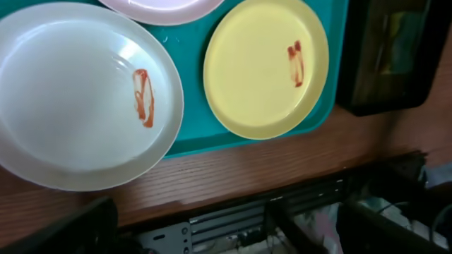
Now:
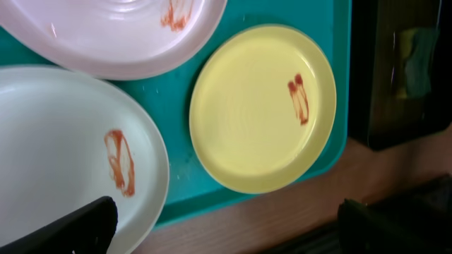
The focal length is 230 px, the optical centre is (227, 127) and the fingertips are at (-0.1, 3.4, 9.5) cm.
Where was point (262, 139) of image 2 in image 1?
[261, 95]
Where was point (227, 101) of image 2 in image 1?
[235, 58]
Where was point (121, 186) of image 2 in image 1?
[142, 118]
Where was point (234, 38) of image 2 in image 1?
[246, 1]
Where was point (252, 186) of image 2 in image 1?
[250, 134]
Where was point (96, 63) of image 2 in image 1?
[132, 8]
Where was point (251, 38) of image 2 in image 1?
[259, 3]
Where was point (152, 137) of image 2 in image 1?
[172, 80]
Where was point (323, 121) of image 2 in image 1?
[315, 86]
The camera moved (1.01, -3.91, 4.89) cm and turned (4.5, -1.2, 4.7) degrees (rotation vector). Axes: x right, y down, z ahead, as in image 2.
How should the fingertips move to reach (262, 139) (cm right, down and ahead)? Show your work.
In image 1: (261, 95)
Lens distortion: small
With the camera's turn undone = (261, 95) rotated by (-4.5, 1.2, -4.7) degrees = (264, 110)
Disparity in y = 110 − 139 = -29 px
Pixels from centre = 110 − 127 = -17 px
Depth = (focal length × move down − pixels from centre × move ahead) / disparity = (230 × (-3.91) − (-17) × 4.89) / (-29) = (-899.3 − (-83.13)) / (-29) = -816.17 / (-29) = 28.1 cm
Right of the camera = (x − centre x) × depth / focal length = (262 − 227) × 28.1 / 230 = 4.3 cm
Down from the camera = (y − centre y) × depth / focal length = (139 − 127) × 28.1 / 230 = 1.5 cm
From the fingertips = (right, down, depth) − fingertips = (4.3, 1.5, 28.1) − (-0.1, 3.4, 9.5) = (4.4, -1.9, 18.6) cm
Would the fingertips close on that exact spot? no
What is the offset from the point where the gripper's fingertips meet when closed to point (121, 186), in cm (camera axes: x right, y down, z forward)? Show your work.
In image 1: (142, 118)
Lens distortion: small
With the camera's turn undone = (142, 118) rotated by (-4.5, 1.2, -4.7) degrees = (148, 143)
Disparity in y = 143 − 186 = -43 px
Pixels from centre = 143 − 127 = 16 px
Depth = (focal length × move down − pixels from centre × move ahead) / disparity = (230 × (-3.91) − 16 × 4.89) / (-43) = (-899.3 − 78.24) / (-43) = -977.54 / (-43) = 22.7 cm
Right of the camera = (x − centre x) × depth / focal length = (121 − 227) × 22.7 / 230 = -10.5 cm
Down from the camera = (y − centre y) × depth / focal length = (186 − 127) × 22.7 / 230 = 5.8 cm
From the fingertips = (right, down, depth) − fingertips = (-10.5, 5.8, 22.7) − (-0.1, 3.4, 9.5) = (-10.4, 2.4, 13.2) cm
Would the fingertips close on that exact spot? no
